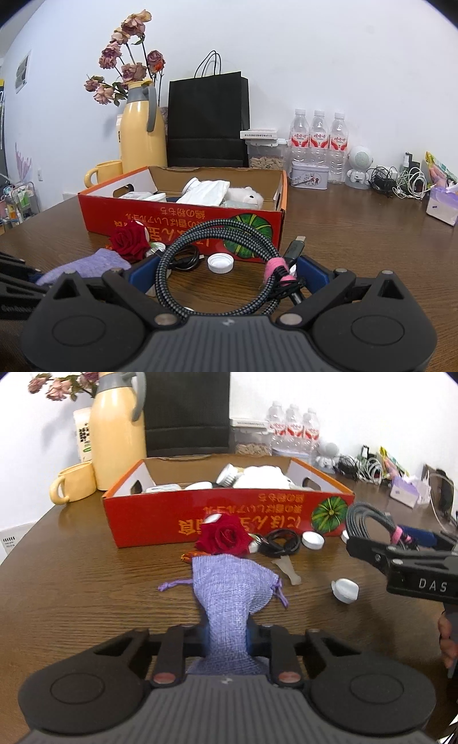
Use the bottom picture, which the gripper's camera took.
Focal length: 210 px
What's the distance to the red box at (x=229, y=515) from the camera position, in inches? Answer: 9.1
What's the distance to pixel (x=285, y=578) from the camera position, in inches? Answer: 8.7
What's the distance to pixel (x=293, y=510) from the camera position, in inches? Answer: 10.1
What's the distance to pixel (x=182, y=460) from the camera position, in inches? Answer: 15.7
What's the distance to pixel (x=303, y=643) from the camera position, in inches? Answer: 3.6
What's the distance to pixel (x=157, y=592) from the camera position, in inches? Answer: 7.9
